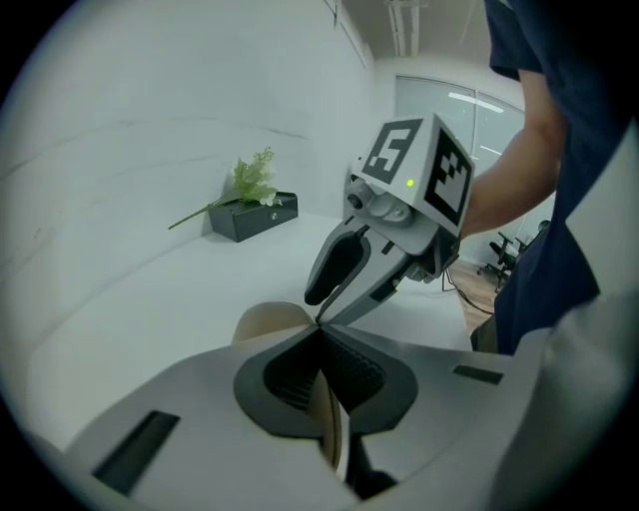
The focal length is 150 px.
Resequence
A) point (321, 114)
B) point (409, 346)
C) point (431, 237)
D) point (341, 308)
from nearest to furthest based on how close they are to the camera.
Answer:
point (409, 346)
point (431, 237)
point (341, 308)
point (321, 114)

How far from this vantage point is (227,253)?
0.992 ft

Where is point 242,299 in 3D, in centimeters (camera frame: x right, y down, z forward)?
(-11.6, 7.0, 20.7)

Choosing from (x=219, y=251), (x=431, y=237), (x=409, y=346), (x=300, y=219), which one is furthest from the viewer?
(x=300, y=219)

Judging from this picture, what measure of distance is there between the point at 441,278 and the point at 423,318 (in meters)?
0.132

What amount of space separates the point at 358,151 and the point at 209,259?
155.2 centimetres

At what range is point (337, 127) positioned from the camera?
0.817m

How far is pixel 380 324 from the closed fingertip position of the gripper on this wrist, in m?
0.117

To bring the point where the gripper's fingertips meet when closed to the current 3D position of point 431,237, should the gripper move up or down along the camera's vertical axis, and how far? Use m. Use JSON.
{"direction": "up", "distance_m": 0.064}

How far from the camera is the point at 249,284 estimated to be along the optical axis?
9.18 inches

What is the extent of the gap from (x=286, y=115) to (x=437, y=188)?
26.06 inches

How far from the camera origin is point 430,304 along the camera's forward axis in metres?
0.211

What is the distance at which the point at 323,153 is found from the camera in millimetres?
783

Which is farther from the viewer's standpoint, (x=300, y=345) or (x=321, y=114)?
(x=321, y=114)

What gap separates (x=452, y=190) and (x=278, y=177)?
0.602 metres

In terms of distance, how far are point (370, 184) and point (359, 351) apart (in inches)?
4.82

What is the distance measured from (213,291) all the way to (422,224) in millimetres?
285

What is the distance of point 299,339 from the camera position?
86 mm

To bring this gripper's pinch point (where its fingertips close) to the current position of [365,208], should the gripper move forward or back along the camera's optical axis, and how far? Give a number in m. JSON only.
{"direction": "forward", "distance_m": 0.021}

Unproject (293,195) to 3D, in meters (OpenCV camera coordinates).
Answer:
(-0.088, -0.196, 0.481)

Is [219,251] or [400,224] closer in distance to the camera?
[400,224]

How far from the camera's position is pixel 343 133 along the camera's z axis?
909mm

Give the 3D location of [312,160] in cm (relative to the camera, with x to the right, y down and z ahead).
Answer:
(-3.9, -48.8, 71.2)

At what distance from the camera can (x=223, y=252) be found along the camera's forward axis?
305 millimetres

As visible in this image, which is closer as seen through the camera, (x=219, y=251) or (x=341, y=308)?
(x=341, y=308)

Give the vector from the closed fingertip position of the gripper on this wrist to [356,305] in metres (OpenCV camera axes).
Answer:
(0.023, -0.010, 0.009)

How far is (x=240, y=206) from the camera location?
35.8 cm
